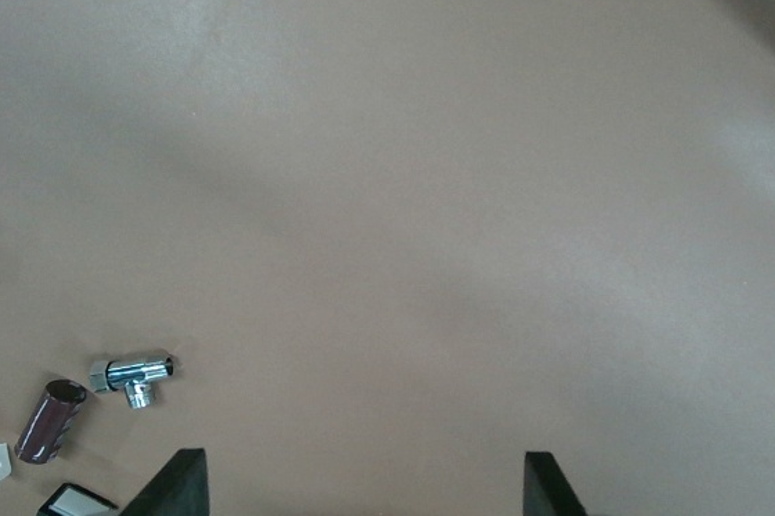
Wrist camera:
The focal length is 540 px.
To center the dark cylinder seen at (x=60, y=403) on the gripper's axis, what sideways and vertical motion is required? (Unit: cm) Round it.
left by 25, then down by 5

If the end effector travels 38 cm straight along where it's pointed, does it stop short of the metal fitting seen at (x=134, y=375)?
No

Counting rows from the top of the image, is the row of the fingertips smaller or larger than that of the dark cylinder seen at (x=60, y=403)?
Larger

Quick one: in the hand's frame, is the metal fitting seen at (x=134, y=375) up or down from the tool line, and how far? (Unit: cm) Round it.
down by 3

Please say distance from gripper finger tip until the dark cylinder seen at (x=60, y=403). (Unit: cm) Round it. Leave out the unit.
35

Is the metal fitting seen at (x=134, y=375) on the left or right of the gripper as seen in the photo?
left

